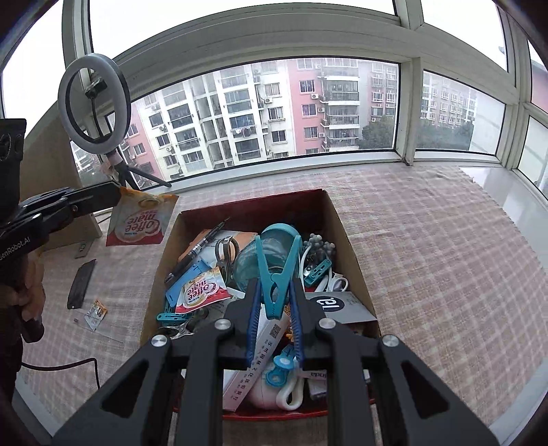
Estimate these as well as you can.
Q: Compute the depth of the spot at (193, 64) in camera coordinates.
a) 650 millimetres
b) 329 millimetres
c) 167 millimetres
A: b
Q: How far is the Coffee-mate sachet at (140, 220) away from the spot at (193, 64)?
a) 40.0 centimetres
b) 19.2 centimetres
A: a
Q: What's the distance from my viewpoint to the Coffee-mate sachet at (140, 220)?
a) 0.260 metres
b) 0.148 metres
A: b
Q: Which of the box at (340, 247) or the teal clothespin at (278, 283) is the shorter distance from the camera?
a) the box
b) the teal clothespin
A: b
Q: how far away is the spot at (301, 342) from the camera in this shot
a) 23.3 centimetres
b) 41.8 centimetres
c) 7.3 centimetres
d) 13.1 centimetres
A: c
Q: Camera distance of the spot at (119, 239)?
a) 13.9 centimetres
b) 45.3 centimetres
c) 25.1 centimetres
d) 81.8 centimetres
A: a
